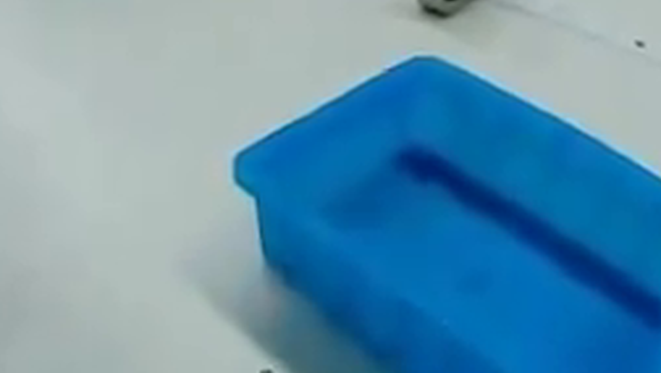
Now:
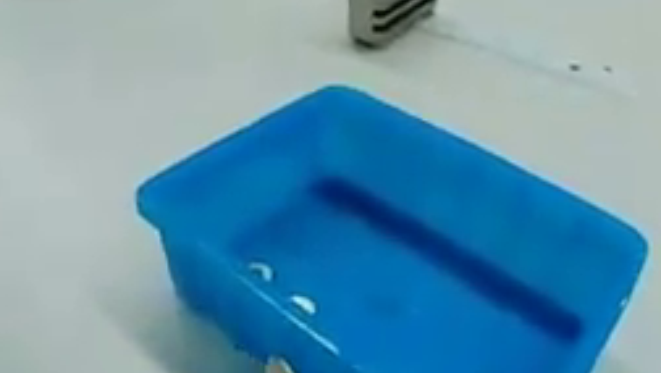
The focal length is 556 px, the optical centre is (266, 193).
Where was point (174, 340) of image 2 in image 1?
[263, 315]
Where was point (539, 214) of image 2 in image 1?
[627, 196]
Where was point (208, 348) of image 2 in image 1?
[298, 323]
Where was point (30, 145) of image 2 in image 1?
[96, 111]
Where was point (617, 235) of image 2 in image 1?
out of view
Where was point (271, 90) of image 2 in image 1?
[344, 57]
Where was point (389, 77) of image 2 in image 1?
[461, 46]
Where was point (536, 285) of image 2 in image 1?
[619, 265]
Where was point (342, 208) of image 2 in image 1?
[433, 182]
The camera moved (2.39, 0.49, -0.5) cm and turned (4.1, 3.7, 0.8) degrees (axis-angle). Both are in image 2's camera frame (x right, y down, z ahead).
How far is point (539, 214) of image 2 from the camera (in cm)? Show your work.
Match in image 1: (627, 196)
Lens distortion: too large to triangulate
Depth ≈ 20.4 cm
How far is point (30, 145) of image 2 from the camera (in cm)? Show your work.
Match in image 1: (96, 111)
Lens distortion: too large to triangulate
Depth ≈ 33.7 cm
